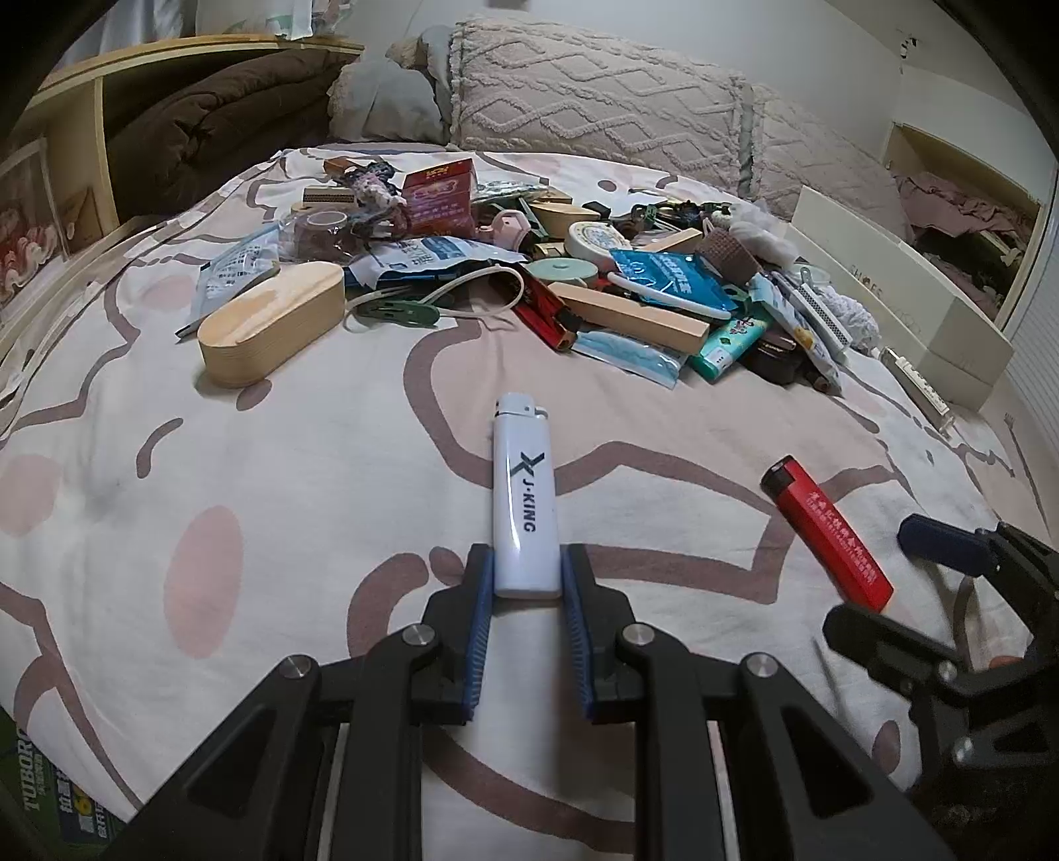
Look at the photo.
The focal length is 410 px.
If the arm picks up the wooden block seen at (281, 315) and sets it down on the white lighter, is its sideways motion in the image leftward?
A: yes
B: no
B: no
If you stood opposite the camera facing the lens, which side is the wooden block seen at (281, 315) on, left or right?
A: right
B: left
A: right
